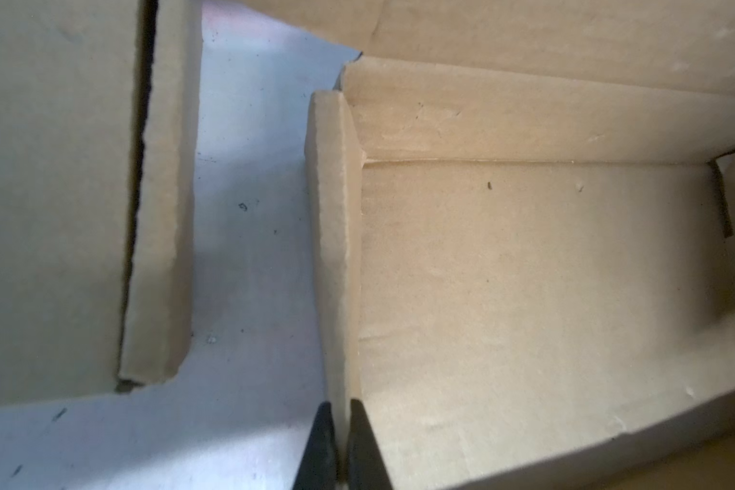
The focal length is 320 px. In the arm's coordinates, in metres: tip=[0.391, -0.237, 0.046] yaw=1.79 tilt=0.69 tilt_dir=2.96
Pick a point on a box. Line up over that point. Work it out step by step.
Box: at (554, 200)
Spot straight below the gripper: (307, 381)
Gap right in the image ≈ 0.136 m
Gap up in the image ≈ 0.077 m
Image right, in the arm's axes = (cos(yaw), sin(yaw)) = (cos(1.79), sin(1.79)) = (-0.217, 0.976)
Image up, in the arm's axes = (-sin(yaw), cos(yaw)) = (-0.976, -0.217)
Move = gap right · image right + gap up · image up = 0.136 · (-0.217, 0.976) + 0.077 · (-0.976, -0.217) = (-0.105, 0.116) m
Goal = tip + move = (0.391, -0.237) + (-0.105, 0.116) = (0.286, -0.121) m
Distance to move = √((-0.105)² + 0.116²) = 0.156 m
Lined up before the move (within 0.02 m)? 0.156 ≥ 0.02, so no
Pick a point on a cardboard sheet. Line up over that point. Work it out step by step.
Cardboard sheet: at (550, 318)
Spot straight below the gripper: (307, 381)
Gap right in the image ≈ 0.128 m
Gap up in the image ≈ 0.018 m
Image right, in the arm's axes = (cos(yaw), sin(yaw)) = (cos(1.79), sin(1.79)) = (-0.217, 0.976)
Image up, in the arm's axes = (-sin(yaw), cos(yaw)) = (-0.976, -0.217)
Move = gap right · image right + gap up · image up = 0.128 · (-0.217, 0.976) + 0.018 · (-0.976, -0.217) = (-0.045, 0.121) m
Goal = tip + move = (0.391, -0.237) + (-0.045, 0.121) = (0.346, -0.116) m
Distance to move = √((-0.045)² + 0.121²) = 0.129 m
Lined up before the move (within 0.02 m)? 0.129 ≥ 0.02, so no
